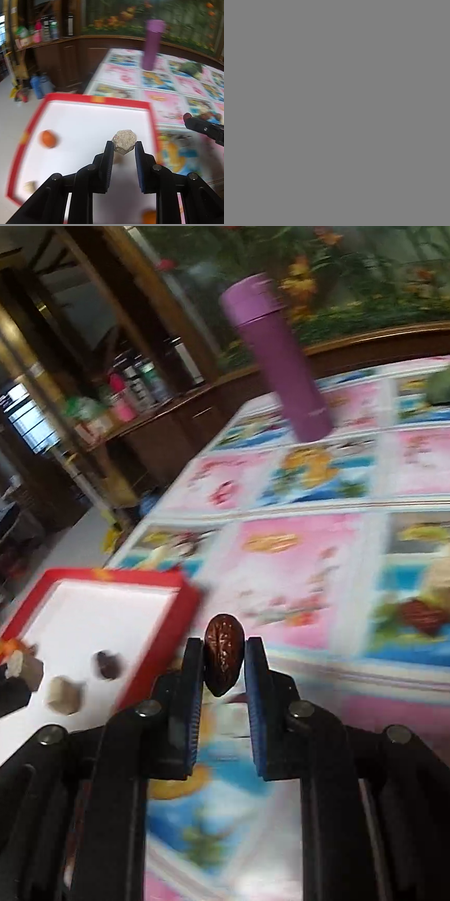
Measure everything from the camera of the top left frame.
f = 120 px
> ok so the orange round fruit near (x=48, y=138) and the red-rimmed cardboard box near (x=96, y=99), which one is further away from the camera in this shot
red-rimmed cardboard box
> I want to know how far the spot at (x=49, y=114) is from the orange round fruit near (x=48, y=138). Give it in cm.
8.9
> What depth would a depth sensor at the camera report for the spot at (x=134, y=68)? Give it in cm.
47.4
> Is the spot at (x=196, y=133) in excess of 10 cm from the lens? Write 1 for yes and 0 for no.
1
